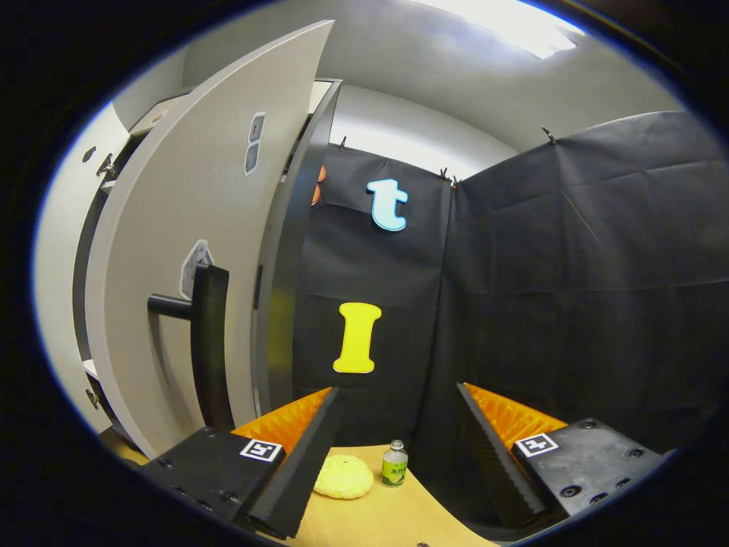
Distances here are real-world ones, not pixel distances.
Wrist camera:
A straight line from the spot at [491, 109] to the spot at [574, 365] would be 237.5 cm long.
The straight-line distance between the spot at [418, 336] and the spot at [471, 137] is 201.3 cm.
Of the spot at [574, 365] and the spot at [469, 124], the one nearer the lens is the spot at [574, 365].
The Euclidean distance from the spot at [355, 260] to the spot at [578, 303] measures 86.3 cm.
Of the spot at [491, 109] and the spot at [578, 303], the one in front from the camera's view is the spot at [578, 303].
Relative to the camera, the spot at [418, 336] sits at a depth of 106.8 cm.
